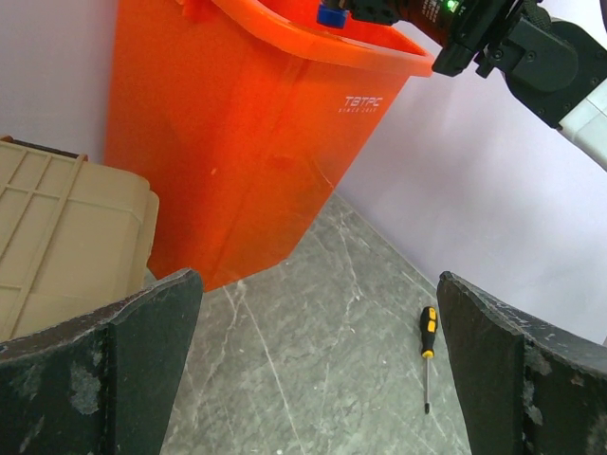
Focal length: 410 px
- Pick the nearer of the point at (144, 57) and the point at (587, 386).
- the point at (587, 386)
- Is the point at (480, 430) further away from the camera than the point at (597, 45)?
- no
- Let me know whether the point at (413, 117) is farther from the camera than 30 centimetres.
- yes
- What's the distance from my viewpoint to the point at (439, 197)? [centimeters]
- 82.0 centimetres
- How far from the camera would you say the point at (92, 167) is? [centimeters]
- 35.0 centimetres
